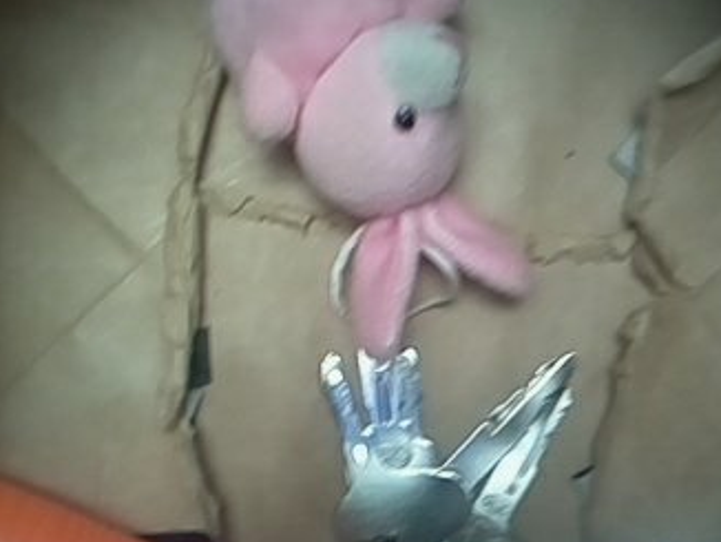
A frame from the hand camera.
Can the camera see the flat shiny silver keys right now? Answer yes or no. -> Yes.
Find a pink plush bunny and give the pixel. If it isn't there, say skip. -> <348, 78>
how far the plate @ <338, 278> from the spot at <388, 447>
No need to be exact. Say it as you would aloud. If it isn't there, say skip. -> skip
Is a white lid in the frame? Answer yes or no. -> No.
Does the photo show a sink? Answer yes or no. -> No.
